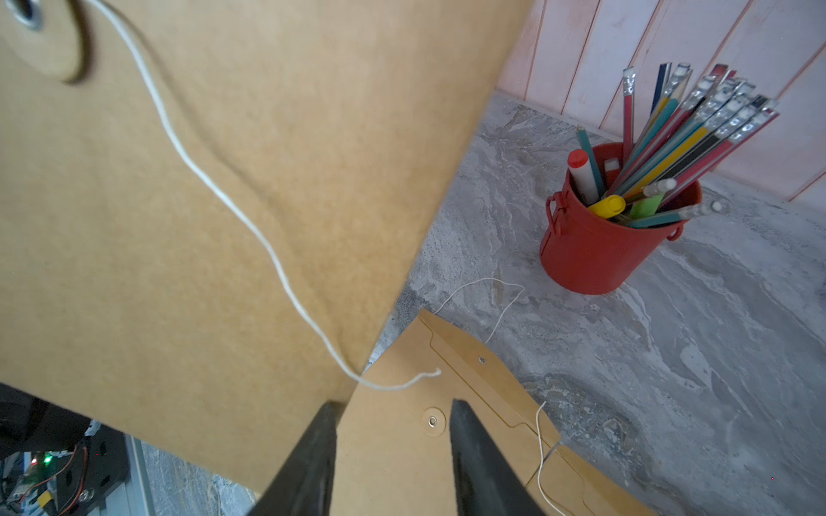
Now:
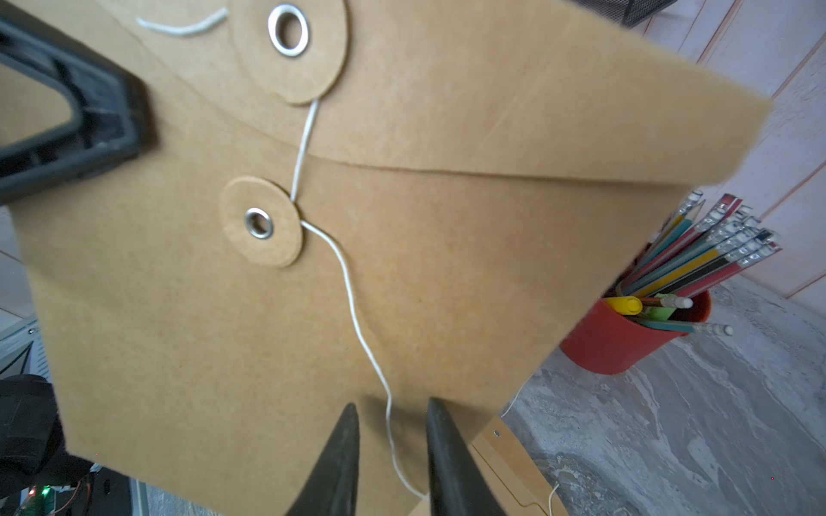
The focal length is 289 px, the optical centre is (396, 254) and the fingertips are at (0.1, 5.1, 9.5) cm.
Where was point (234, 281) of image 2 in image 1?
[42, 117]
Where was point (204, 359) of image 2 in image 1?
[64, 249]
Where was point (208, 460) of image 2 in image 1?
[118, 382]
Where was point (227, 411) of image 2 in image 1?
[113, 319]
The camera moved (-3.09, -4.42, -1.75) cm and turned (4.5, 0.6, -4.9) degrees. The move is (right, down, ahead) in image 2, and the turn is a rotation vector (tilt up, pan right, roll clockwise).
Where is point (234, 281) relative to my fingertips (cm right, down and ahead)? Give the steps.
In image 1: (42, 117)
Lens distortion: small
Corrected for the turn = (42, 117) rotated by (-4.5, -0.6, 4.9) degrees = (60, 114)
Parallax in x = 60 - 234 = -174 px
Pixels from centre = 60 - 396 = -336 px
Depth = (focal length · move right - pixels from centre · move ahead) / parallax = (289 · (-3.09) - (-336) · (-1.75)) / (-174) = (-893.01 - 588) / (-174) = -1481.01 / (-174) = 8.5 cm
Right of the camera = (x - centre x) · depth / focal length = (234 - 396) · 8.5 / 289 = -4.8 cm
Down from the camera = (y - centre y) · depth / focal length = (281 - 254) · 8.5 / 289 = 0.8 cm
From the fingertips = (right, down, depth) - fingertips = (-4.8, 0.8, 8.5) - (0.1, 5.1, 9.5) = (-4.9, -4.3, -1.0) cm
Between the fingers? no
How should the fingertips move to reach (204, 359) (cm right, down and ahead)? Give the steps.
In image 1: (64, 249)
Lens distortion: small
Corrected for the turn = (64, 249) rotated by (-4.5, -0.6, 4.9) degrees = (58, 243)
Parallax in x = 58 - 204 = -146 px
Pixels from centre = 58 - 396 = -338 px
Depth = (focal length · move right - pixels from centre · move ahead) / parallax = (289 · (-3.09) - (-338) · (-1.75)) / (-146) = (-893.01 - 591.5) / (-146) = -1484.51 / (-146) = 10.2 cm
Right of the camera ≈ -6.8 cm
Down from the camera ≈ 3.4 cm
From the fingertips = (right, down, depth) - fingertips = (-6.8, 3.4, 10.2) - (0.1, 5.1, 9.5) = (-6.9, -1.7, 0.7) cm
Between the fingers? no
